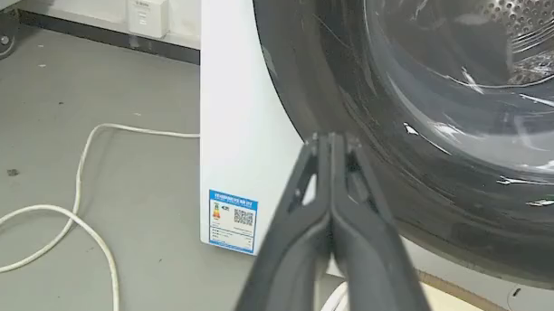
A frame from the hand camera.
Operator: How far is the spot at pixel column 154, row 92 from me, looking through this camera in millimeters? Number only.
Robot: 1073
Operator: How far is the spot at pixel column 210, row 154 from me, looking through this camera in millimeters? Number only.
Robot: 579
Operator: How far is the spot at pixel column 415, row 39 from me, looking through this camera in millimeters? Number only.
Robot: 440
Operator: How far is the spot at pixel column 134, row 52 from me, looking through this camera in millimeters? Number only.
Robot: 1215
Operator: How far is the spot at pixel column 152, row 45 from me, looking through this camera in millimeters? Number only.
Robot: 1204
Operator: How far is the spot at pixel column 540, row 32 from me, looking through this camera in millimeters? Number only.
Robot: 401
